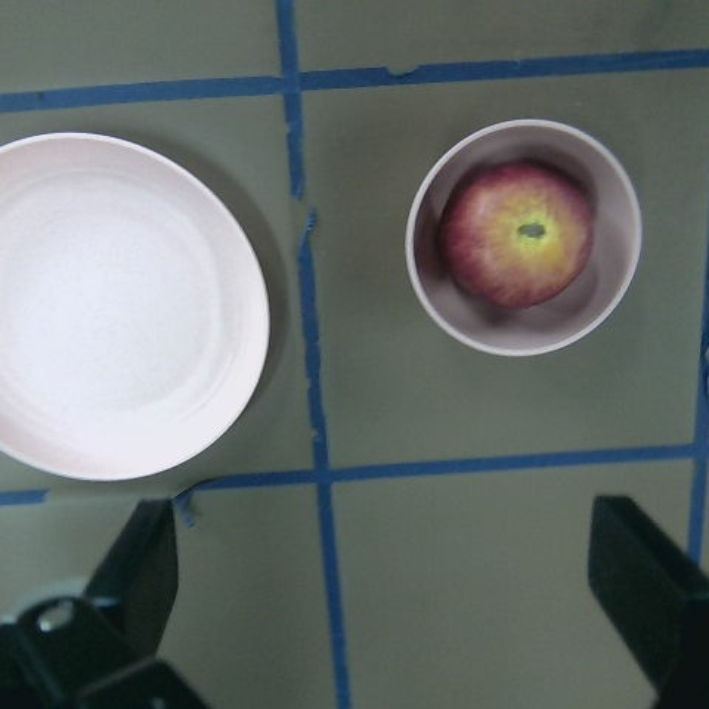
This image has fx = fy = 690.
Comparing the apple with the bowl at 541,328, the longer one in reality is the bowl.
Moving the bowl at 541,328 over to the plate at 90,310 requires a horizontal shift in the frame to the left.
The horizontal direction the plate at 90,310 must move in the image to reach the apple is right.
